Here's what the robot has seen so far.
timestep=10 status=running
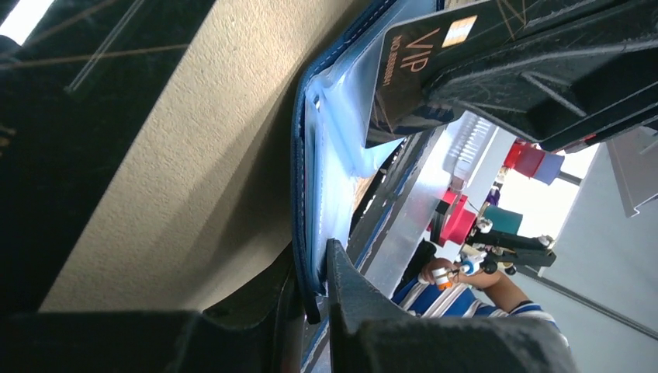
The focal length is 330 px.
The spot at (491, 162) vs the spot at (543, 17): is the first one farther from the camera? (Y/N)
Y
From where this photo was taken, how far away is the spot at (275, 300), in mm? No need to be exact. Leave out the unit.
79
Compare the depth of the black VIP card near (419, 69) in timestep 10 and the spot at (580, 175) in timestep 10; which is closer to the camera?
black VIP card near (419, 69) in timestep 10
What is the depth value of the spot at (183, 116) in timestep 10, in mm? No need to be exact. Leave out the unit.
85
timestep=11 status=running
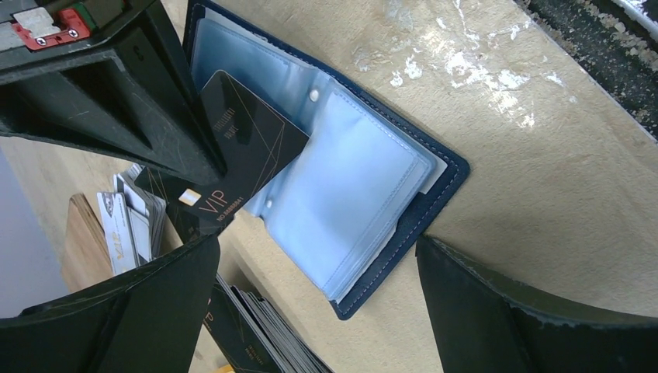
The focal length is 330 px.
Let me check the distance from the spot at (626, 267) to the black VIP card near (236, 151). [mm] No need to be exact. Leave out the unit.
165
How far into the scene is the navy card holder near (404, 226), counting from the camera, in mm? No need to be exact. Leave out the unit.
150
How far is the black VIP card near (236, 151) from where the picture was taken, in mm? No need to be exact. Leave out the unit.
169
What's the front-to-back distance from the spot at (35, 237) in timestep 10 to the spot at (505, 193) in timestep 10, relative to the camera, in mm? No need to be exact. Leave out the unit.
2622
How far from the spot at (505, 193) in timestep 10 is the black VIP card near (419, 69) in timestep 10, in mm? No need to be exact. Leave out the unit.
2909
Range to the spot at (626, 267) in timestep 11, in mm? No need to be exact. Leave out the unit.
110
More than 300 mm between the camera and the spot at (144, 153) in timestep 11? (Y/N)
N
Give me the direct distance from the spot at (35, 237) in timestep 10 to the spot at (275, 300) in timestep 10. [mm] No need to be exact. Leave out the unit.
51
